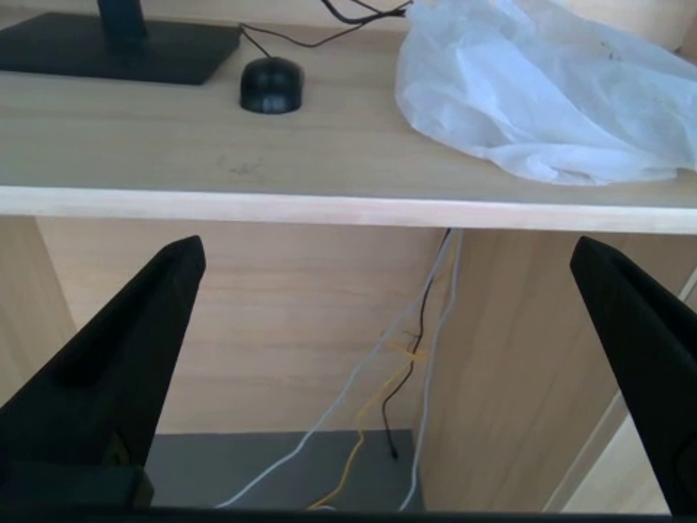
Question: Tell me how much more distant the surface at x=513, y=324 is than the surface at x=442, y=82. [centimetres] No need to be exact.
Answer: 31 cm

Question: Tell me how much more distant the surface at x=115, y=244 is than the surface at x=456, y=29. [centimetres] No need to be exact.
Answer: 51 cm

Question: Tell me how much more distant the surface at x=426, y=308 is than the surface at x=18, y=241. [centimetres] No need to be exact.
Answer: 17 cm

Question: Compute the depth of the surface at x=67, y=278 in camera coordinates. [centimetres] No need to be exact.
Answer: 89 cm

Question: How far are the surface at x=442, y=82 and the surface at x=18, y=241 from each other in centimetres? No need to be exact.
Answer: 74 cm

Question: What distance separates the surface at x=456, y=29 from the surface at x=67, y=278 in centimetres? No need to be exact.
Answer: 84 cm

